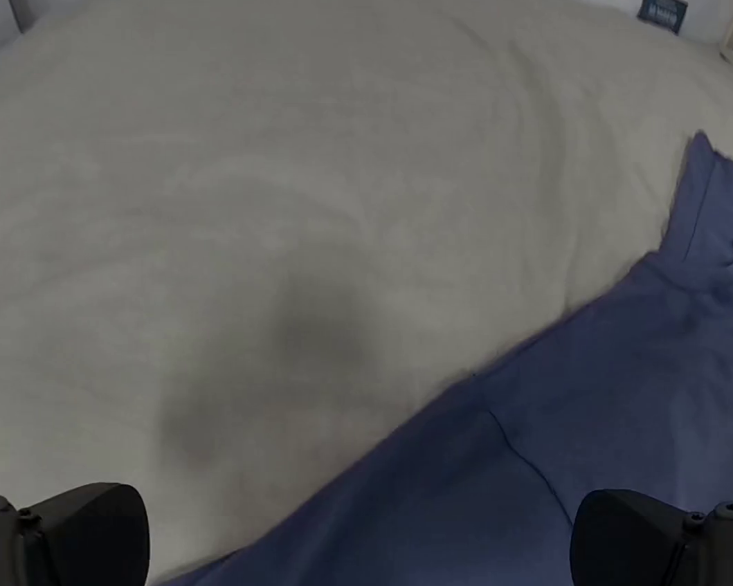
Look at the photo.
Query: What's the z-distance of the point at <536, 499> from the camera?
Result: 6.0in.
Query: How distant is the point at <369, 440> from the point at <531, 407>?
Result: 3.1in.
Query: Is the point at <237, 124> or is the point at <253, 451> the farther one from the camera?
Result: The point at <237, 124>.
